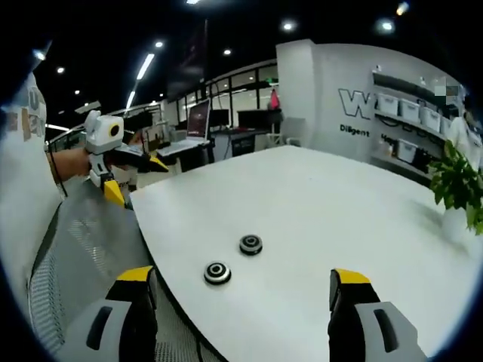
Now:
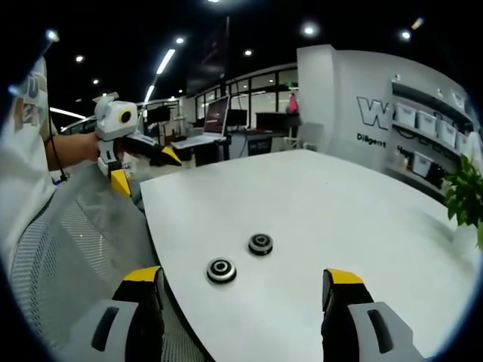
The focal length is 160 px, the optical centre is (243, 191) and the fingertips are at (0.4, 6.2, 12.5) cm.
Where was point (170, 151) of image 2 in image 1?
[156, 159]
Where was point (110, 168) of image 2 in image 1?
[103, 179]
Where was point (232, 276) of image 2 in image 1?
[227, 277]
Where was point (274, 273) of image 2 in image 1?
[267, 271]
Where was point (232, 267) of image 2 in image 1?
[226, 269]
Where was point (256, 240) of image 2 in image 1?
[247, 241]
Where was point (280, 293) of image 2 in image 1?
[273, 290]
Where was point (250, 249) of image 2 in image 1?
[241, 249]
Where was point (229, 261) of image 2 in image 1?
[223, 263]
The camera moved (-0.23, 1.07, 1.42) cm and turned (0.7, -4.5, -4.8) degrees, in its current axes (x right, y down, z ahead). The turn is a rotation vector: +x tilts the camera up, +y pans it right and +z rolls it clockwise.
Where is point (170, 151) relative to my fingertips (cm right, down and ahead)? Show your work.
Match in image 1: (156, 159)
Lens distortion: too large to triangulate
Depth ≈ 26.4 cm
Right of the camera ≈ -13.4 cm
Down from the camera ≈ -7.3 cm
Offset = (right, down, depth) − fingertips = (-13.4, -7.3, 26.4) − (0.4, 6.2, 12.5) = (-13.8, -13.5, 13.9) cm
Would closing now pinch that exact spot? no
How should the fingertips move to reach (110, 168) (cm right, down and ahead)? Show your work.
Match in image 1: (103, 179)
Lens distortion: too large to triangulate
Depth ≈ 19.5 cm
Right of the camera ≈ -22.0 cm
Down from the camera ≈ -3.7 cm
Offset = (right, down, depth) − fingertips = (-22.0, -3.7, 19.5) − (0.4, 6.2, 12.5) = (-22.4, -9.9, 7.0) cm
Would closing now pinch that exact spot? no
